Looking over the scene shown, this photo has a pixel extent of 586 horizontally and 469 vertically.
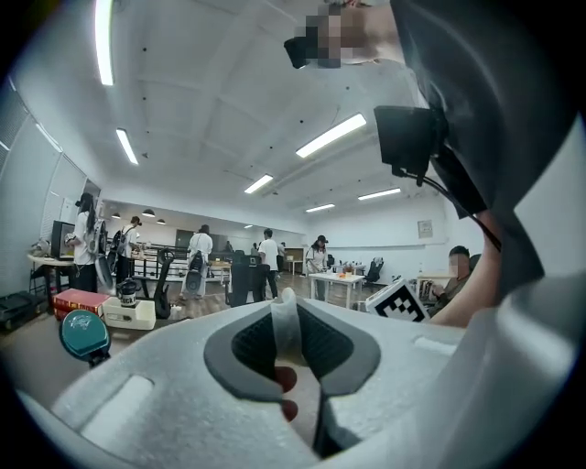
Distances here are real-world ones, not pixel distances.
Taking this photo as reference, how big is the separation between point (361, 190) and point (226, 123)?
449.0 cm

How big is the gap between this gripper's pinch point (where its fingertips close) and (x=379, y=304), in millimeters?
111

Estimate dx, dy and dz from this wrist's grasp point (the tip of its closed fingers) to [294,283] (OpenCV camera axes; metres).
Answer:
(0.165, 1.874, 4.888)

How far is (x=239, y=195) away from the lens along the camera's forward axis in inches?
192.45

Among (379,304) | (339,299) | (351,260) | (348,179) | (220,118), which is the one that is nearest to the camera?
(379,304)

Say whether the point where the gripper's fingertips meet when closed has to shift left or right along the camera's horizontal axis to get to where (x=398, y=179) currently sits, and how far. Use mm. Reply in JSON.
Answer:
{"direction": "right", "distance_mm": 3276}

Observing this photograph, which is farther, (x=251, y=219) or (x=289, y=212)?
(x=289, y=212)

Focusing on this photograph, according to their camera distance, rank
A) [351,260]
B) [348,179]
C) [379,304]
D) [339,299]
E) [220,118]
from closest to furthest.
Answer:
[379,304] < [220,118] < [339,299] < [348,179] < [351,260]

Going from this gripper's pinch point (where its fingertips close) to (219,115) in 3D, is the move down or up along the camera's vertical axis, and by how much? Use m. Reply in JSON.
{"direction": "up", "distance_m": 2.466}

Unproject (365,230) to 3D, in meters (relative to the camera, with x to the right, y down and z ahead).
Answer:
(2.897, -0.070, 4.884)

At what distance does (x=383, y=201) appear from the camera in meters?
4.52

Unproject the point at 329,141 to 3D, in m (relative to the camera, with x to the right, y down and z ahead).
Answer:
(0.597, -1.376, 1.836)

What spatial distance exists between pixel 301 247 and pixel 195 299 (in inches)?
192.98

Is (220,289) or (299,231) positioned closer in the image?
(220,289)

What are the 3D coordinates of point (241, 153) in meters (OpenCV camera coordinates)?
(-1.307, -2.130, 3.331)

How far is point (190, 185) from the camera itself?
380.1cm

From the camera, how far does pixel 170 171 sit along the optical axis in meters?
3.34

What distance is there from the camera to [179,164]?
11.397 feet

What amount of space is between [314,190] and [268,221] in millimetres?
2222

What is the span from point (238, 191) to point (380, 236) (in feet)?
17.83

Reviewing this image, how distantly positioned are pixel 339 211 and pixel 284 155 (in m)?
3.57

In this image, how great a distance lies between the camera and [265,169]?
395.6 centimetres

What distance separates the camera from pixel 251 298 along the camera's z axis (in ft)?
5.55

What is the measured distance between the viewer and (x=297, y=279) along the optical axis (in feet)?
18.61

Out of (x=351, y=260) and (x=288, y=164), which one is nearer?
(x=288, y=164)

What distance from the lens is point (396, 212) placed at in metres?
4.11

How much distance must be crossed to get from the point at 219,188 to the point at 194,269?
3067 millimetres
